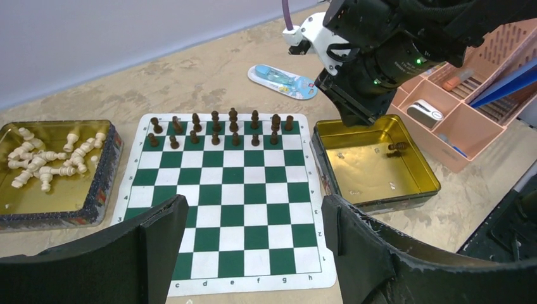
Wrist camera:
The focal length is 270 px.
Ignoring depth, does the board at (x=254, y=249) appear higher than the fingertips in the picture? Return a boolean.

False.

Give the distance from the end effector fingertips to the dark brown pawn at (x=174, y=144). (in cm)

The distance from the fingertips to the dark brown pawn at (x=174, y=144) is 38.9 cm.

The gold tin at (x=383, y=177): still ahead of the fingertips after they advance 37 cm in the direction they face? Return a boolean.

False

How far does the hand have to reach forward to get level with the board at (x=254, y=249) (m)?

The forward offset of the board at (x=254, y=249) from the gripper's fingertips along the tool axis is 0.087 m.

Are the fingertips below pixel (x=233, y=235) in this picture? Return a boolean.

False.

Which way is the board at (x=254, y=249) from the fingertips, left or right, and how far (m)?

The side offset from the fingertips to the board at (x=254, y=249) works out to 0.019 m to the left.

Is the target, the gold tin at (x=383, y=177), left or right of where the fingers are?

Measured against the claw, the gold tin at (x=383, y=177) lies right.

